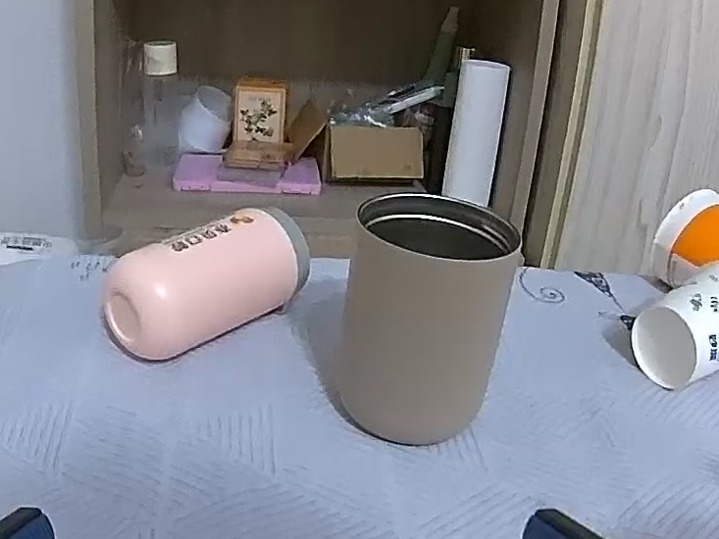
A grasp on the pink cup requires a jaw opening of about 0.059 m.
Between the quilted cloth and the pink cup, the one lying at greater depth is the pink cup.
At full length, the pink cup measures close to 0.121 m.
